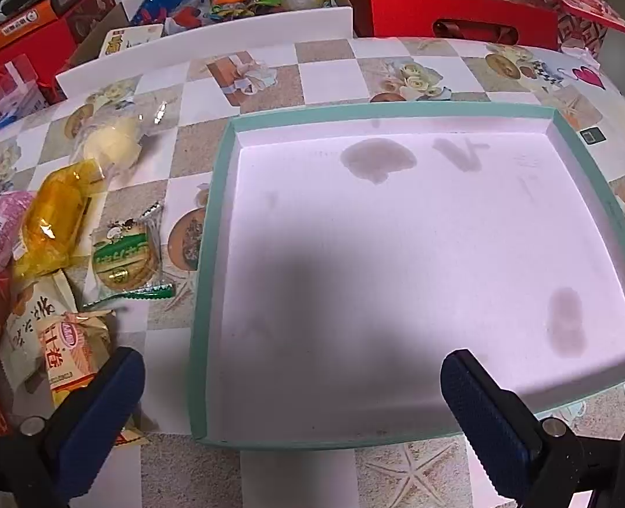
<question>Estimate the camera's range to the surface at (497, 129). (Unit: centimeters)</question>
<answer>27.0 cm</answer>
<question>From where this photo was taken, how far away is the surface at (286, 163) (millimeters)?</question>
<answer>269 mm</answer>
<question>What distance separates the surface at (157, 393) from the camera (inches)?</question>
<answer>7.4 in</answer>
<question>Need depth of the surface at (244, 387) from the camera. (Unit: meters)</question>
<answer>0.187 m</answer>
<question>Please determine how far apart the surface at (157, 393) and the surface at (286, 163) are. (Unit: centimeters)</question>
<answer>18.8 cm</answer>
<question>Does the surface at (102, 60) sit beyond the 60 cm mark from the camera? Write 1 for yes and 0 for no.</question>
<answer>0</answer>
